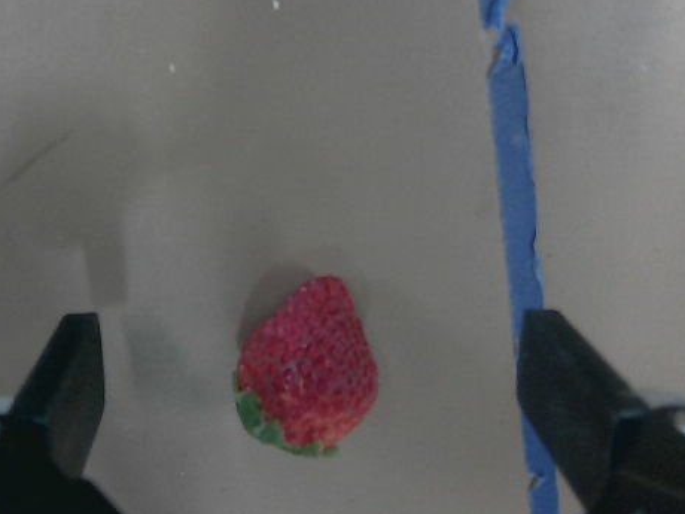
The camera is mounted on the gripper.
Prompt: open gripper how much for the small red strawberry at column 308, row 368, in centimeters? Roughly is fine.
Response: 4 cm.

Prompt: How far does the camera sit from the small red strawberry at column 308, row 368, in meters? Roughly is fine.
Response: 0.15 m.

